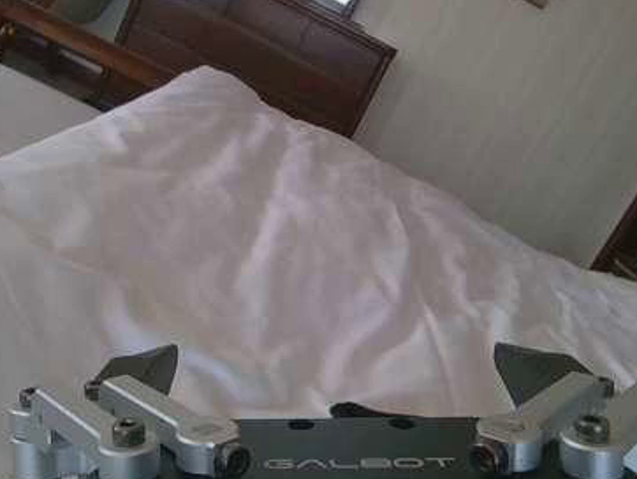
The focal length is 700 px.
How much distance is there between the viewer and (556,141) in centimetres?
359.6

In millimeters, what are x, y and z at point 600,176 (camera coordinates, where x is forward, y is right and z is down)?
(3656, 1482, -331)

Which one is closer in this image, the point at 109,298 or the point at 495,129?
the point at 109,298

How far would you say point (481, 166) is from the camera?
11.926 ft

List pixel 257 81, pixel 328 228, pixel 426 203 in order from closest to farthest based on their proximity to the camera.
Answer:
pixel 328 228
pixel 426 203
pixel 257 81

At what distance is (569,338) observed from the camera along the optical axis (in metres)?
1.040

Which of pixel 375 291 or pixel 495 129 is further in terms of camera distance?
pixel 495 129

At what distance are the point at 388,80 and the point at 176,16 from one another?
1127 mm

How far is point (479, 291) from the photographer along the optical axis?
1.012 metres

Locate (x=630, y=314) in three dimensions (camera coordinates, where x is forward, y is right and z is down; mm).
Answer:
(1482, 657, 156)

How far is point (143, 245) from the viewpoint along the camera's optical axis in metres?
0.593

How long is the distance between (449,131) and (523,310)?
8.663ft

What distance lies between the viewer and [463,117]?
3.555 metres

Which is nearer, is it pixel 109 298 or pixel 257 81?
pixel 109 298

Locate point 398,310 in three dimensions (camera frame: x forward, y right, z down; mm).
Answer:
(763, 87, 77)

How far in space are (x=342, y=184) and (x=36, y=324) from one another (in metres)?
0.823

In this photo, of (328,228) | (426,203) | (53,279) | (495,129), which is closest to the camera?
(53,279)

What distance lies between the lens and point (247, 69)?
9.864 ft

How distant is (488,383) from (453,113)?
2998mm

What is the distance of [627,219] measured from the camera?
143.10 inches

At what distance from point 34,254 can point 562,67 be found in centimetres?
345.4

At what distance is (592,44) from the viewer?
3.446 m

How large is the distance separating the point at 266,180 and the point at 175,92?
0.342 m
